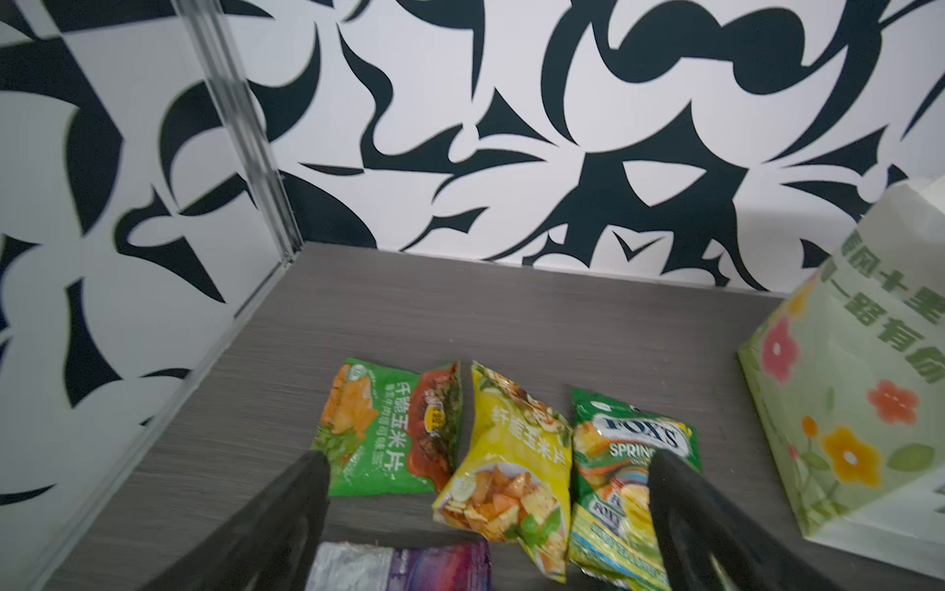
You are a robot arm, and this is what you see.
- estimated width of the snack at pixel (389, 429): 14cm
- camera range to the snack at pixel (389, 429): 32cm
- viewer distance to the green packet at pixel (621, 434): 33cm
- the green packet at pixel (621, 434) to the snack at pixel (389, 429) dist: 23cm
